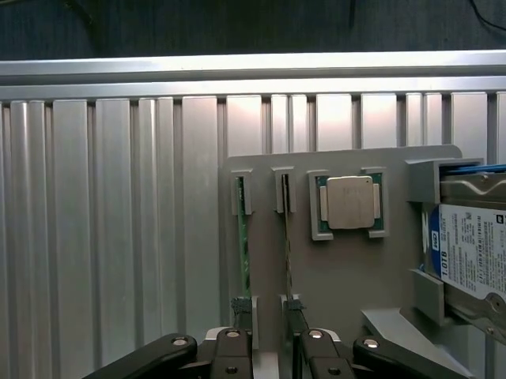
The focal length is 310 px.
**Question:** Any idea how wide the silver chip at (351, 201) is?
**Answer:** 3.8 cm.

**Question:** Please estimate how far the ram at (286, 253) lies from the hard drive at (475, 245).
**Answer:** 13.5 cm.

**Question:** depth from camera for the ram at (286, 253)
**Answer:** 26.7 cm.

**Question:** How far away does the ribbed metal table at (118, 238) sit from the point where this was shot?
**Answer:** 28.3 cm.

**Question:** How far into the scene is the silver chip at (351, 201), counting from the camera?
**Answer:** 25.6 cm.

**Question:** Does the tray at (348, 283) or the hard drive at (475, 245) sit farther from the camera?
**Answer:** The tray.

